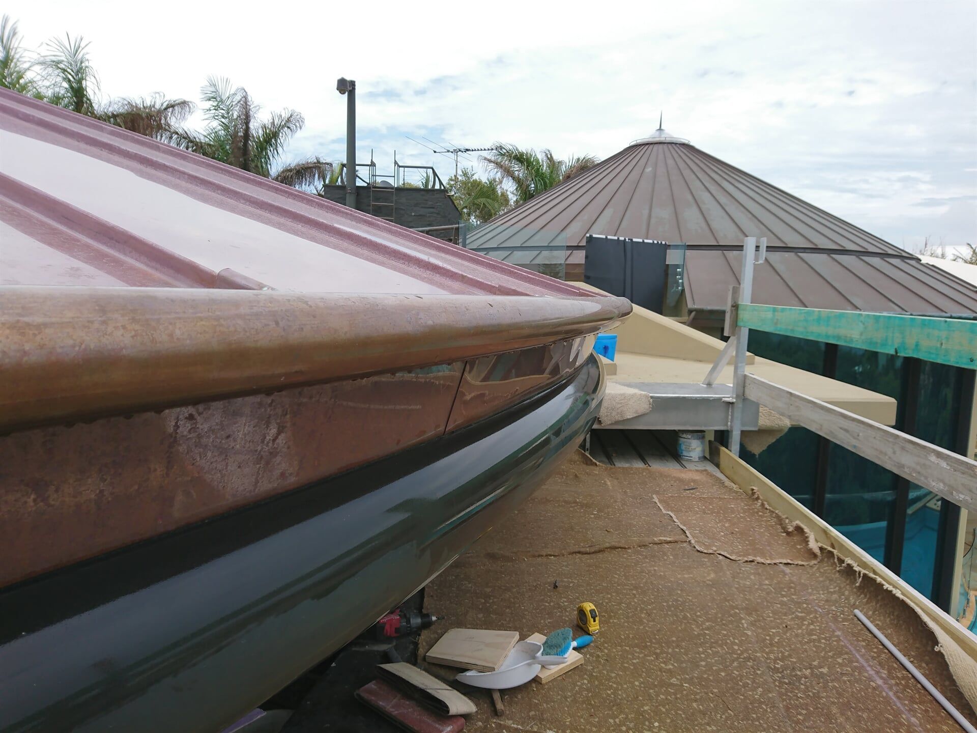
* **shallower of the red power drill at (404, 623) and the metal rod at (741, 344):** The red power drill
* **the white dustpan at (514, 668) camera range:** 2.18 m
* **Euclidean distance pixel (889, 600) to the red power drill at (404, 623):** 1.58 m
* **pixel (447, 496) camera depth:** 1.60 m
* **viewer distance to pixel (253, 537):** 1.44 m
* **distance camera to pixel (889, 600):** 2.48 m
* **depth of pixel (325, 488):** 1.50 m
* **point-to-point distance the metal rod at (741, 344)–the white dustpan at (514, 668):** 2.15 m
